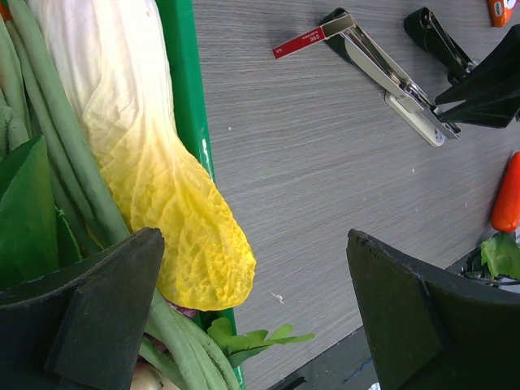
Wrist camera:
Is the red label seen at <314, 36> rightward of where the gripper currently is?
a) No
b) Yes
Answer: b
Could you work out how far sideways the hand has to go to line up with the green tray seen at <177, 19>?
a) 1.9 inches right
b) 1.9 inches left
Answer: b
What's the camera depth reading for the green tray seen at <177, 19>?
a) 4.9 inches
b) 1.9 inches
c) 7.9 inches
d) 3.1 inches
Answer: c
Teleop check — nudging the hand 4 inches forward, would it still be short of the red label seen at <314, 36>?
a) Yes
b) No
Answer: a
